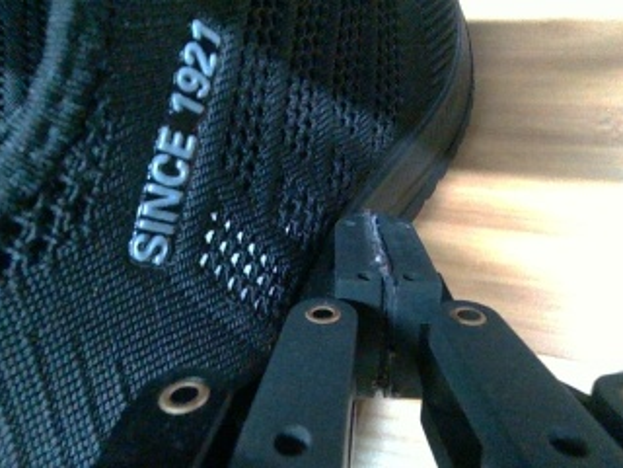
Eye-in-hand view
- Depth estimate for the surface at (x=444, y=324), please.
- Depth: 2.8 inches.
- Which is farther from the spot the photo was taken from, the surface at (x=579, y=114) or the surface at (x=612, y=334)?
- My answer is the surface at (x=579, y=114).
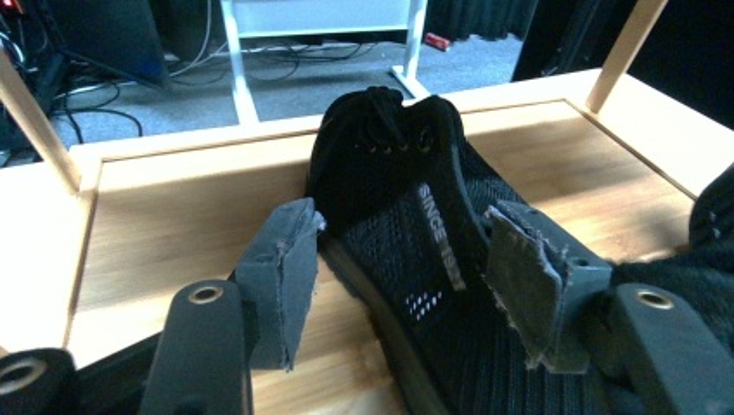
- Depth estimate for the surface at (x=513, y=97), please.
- Depth: 15.4 inches.
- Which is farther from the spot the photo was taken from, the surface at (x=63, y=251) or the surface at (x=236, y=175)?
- My answer is the surface at (x=236, y=175).
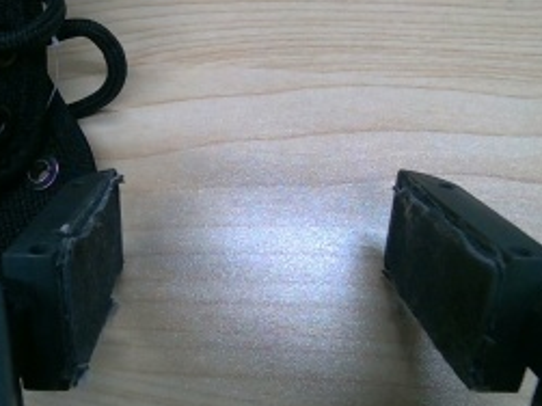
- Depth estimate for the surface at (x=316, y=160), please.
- Depth: 5.1 inches.
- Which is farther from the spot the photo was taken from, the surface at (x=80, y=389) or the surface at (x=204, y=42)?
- My answer is the surface at (x=204, y=42).
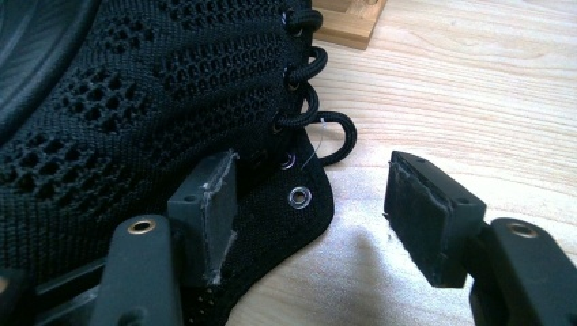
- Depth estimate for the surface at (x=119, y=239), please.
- Depth: 2.4 inches.
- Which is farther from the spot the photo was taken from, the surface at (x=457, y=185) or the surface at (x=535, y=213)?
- My answer is the surface at (x=535, y=213).
